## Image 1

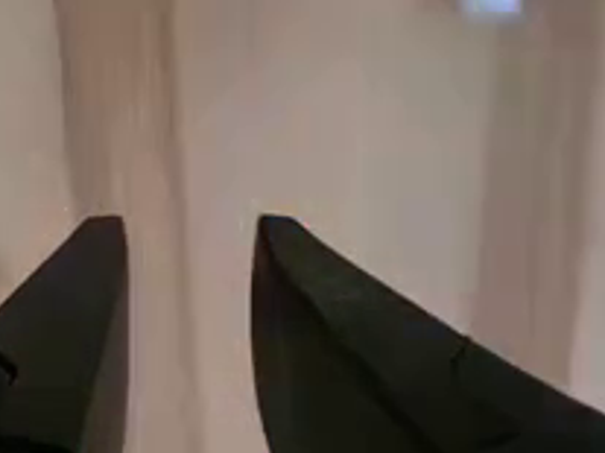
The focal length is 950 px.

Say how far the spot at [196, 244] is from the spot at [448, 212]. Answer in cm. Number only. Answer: 4.9
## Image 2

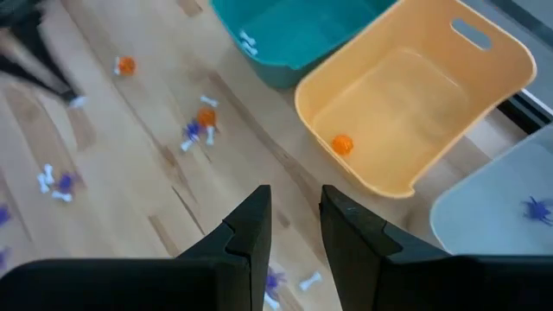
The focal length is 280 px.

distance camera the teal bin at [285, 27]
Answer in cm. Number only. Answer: 38.3
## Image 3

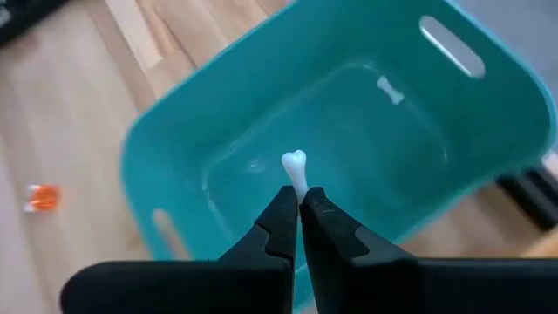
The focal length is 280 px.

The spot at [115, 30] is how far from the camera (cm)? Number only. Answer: 30.2
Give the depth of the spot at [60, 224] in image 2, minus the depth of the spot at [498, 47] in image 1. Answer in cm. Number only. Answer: 16.5
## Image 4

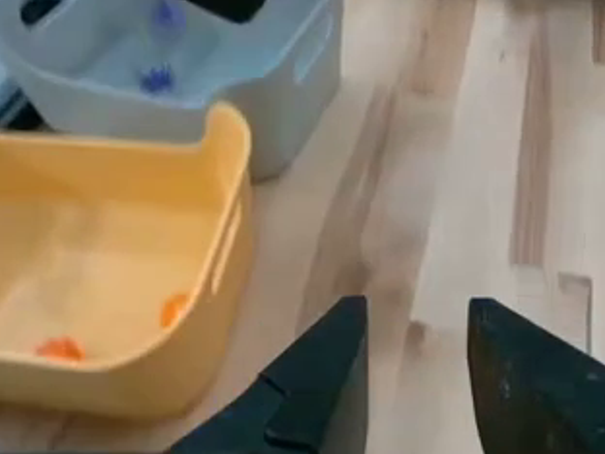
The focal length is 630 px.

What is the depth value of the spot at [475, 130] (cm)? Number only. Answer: 38.8
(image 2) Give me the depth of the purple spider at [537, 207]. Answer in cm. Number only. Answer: 28.7
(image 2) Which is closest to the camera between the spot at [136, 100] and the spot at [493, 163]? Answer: spot at [493, 163]
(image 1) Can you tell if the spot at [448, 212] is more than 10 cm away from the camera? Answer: Yes
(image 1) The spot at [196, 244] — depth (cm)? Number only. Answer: 19.5
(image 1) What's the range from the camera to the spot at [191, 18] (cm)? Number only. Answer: 17.6
